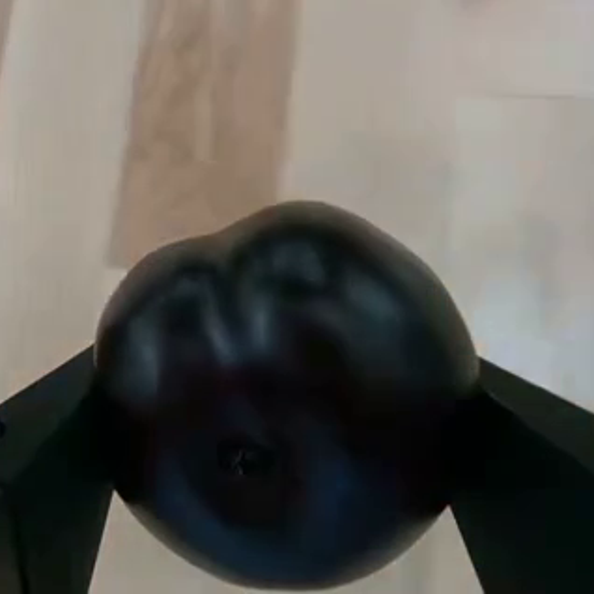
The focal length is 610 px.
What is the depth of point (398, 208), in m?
0.16
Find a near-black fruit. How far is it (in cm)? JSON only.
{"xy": [288, 361], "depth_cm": 7.3}
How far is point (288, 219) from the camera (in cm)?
8.2
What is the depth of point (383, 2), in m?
0.18
